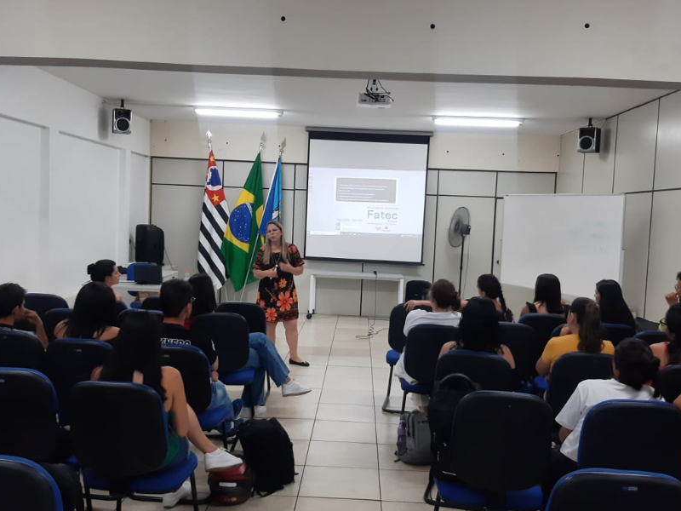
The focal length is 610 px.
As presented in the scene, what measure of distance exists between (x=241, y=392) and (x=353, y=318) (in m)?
4.37

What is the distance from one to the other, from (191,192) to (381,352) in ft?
14.5

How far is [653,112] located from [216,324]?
5.37 metres

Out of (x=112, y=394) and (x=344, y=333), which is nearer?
(x=112, y=394)

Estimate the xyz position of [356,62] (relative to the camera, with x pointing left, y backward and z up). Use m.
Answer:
(-0.11, -4.19, 1.33)

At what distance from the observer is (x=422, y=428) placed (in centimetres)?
403

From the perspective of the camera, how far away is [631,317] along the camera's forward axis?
4.58 m

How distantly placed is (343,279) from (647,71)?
20.6 ft

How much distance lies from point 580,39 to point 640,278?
3.58 metres

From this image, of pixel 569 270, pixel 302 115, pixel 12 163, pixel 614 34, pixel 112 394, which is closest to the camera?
pixel 112 394

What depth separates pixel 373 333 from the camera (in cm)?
858

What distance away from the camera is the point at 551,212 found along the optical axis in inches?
304

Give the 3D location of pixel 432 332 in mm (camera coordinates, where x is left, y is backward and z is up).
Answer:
(-606, -4039, -511)

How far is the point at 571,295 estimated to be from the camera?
23.5ft

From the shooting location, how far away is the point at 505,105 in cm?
733

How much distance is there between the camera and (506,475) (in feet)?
7.94

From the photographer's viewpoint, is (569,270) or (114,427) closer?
(114,427)

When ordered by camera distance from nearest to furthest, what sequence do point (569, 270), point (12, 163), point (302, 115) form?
point (12, 163)
point (569, 270)
point (302, 115)

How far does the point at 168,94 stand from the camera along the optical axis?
7.43 metres

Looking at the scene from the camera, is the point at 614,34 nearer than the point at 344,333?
Yes

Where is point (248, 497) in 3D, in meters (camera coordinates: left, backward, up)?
(0.51, -3.35, -1.34)

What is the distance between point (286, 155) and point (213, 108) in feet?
5.52

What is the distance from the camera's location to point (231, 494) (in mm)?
3260
